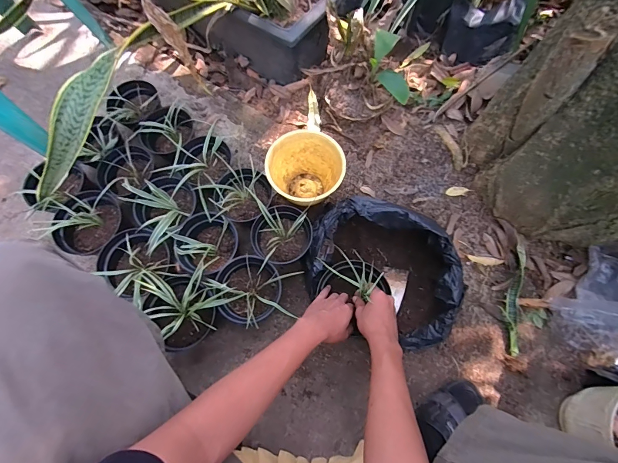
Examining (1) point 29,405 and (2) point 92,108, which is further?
(2) point 92,108

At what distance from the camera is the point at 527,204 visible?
690 mm

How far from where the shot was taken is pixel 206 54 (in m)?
1.026

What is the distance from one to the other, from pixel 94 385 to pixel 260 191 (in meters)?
0.515

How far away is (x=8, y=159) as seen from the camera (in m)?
0.872

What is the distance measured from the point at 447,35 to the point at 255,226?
0.756m

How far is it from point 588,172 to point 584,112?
0.109m

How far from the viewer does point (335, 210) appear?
26.64 inches

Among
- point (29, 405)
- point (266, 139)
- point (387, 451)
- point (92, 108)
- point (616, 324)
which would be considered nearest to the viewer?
point (29, 405)

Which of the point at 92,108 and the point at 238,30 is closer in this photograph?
the point at 92,108

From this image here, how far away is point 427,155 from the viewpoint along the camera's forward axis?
0.854m

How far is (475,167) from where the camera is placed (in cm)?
81.0

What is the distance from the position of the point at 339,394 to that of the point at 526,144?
61.8 centimetres

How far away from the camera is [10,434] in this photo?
271 mm

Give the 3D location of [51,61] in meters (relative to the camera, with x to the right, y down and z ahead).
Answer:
(-0.785, -0.517, 1.003)

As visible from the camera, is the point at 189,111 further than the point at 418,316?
Yes

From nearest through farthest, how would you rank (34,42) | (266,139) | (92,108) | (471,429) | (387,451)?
(387,451), (471,429), (92,108), (266,139), (34,42)

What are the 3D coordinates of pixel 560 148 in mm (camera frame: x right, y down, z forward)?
(434, -143, 569)

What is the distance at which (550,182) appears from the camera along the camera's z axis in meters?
0.624

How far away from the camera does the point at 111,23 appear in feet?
3.487

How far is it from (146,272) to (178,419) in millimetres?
388

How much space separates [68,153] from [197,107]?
420 millimetres

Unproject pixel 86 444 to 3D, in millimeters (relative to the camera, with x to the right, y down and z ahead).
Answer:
(-205, 197, 303)
